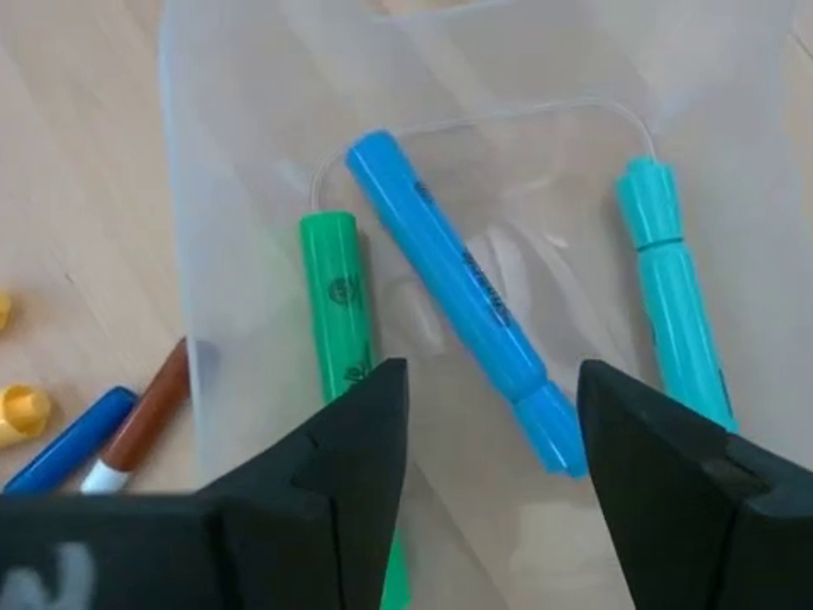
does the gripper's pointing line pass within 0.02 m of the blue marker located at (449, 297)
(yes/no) yes
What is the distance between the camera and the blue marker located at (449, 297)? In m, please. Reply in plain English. The blue marker located at (449, 297) is at a depth of 0.160 m.
